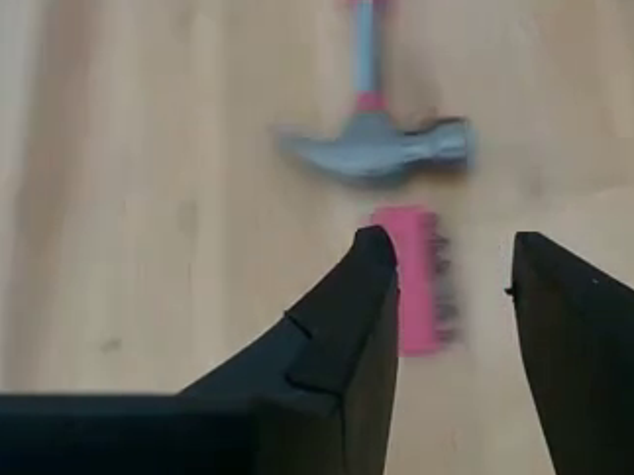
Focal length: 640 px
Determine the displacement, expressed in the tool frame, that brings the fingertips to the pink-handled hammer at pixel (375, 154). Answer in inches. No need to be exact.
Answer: 1 in to the left, then 1 in down, then 5 in forward
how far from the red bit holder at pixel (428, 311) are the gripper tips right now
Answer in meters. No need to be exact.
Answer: 0.11 m
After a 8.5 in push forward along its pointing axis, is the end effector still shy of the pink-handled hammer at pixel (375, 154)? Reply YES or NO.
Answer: NO
